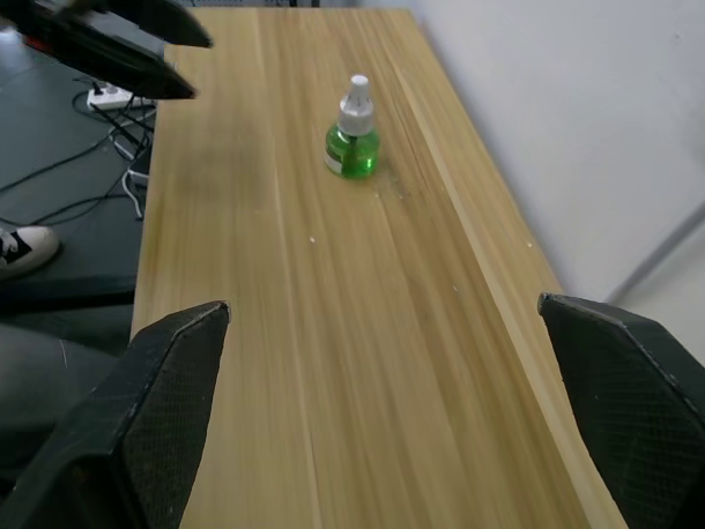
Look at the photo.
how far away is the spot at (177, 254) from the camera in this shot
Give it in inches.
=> 13.3 in.
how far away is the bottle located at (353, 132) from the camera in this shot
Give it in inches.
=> 14.6 in.
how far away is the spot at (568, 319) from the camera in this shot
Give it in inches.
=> 3.7 in.
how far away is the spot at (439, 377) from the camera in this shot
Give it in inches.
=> 11.7 in.
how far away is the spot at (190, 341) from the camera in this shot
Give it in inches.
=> 3.2 in.
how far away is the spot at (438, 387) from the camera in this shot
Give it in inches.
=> 11.5 in.
